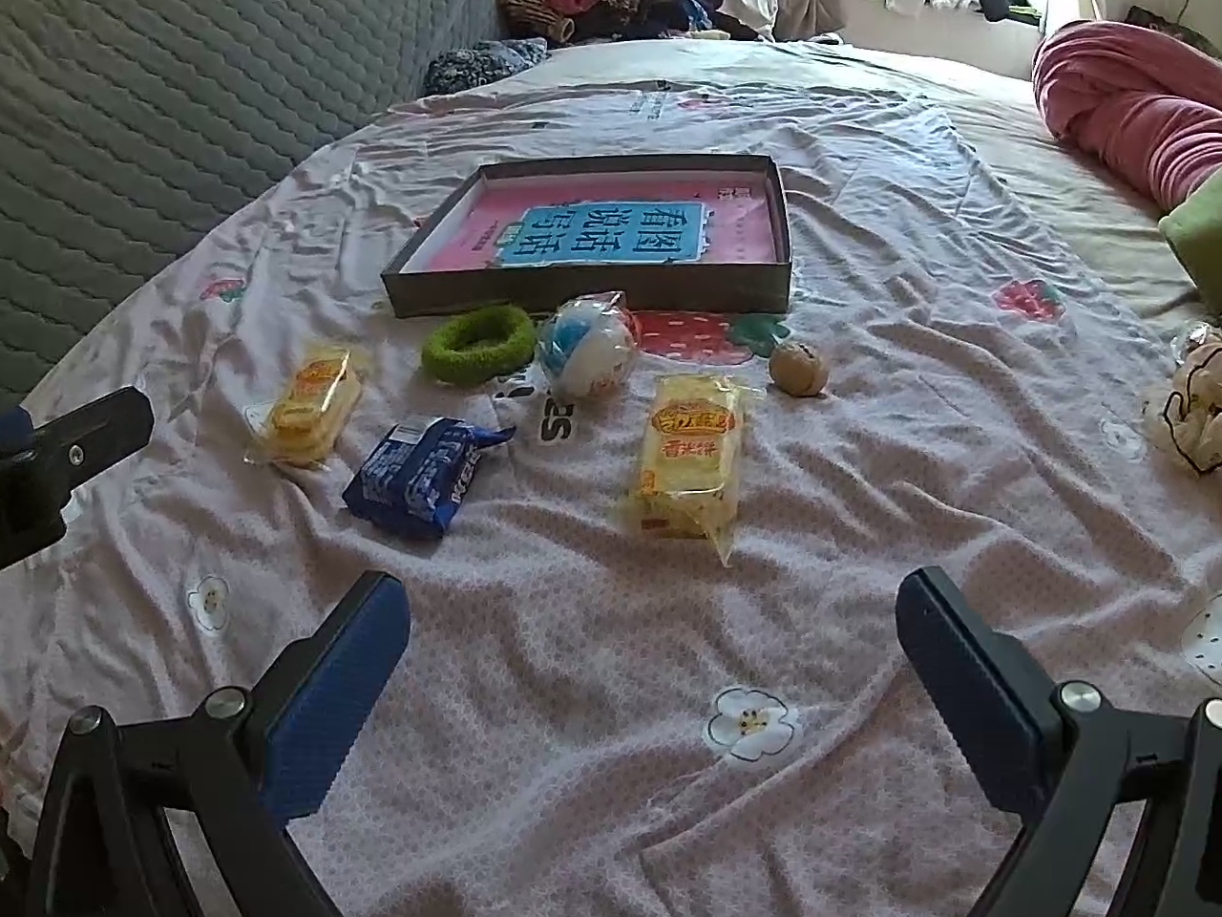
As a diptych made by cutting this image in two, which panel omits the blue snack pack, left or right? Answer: right
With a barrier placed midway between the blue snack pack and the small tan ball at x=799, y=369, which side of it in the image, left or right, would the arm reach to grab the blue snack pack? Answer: left
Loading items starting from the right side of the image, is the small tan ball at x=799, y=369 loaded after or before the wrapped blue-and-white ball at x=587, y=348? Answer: before
